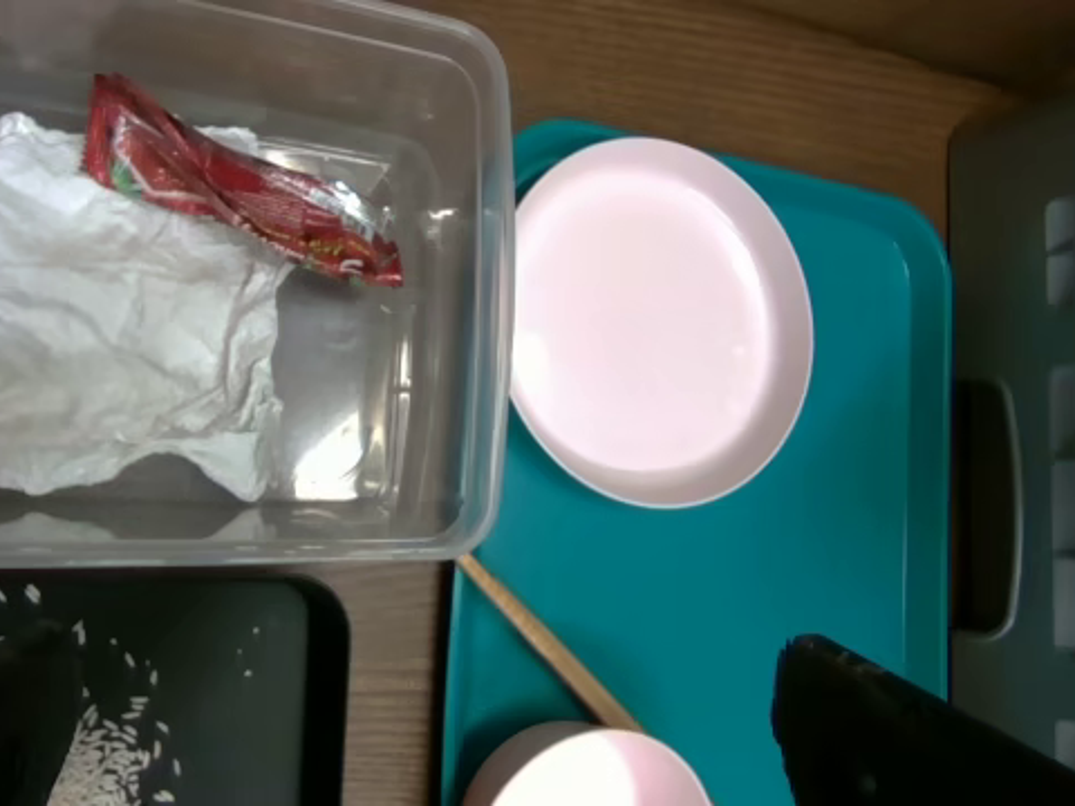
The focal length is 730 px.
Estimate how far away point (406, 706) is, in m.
0.333
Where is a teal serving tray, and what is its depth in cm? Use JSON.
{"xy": [679, 592], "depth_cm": 37.8}
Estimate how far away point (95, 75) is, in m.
0.269
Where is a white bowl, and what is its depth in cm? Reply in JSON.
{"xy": [578, 760], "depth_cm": 32.2}
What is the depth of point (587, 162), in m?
0.361
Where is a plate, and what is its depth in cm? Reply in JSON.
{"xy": [664, 345], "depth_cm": 38.3}
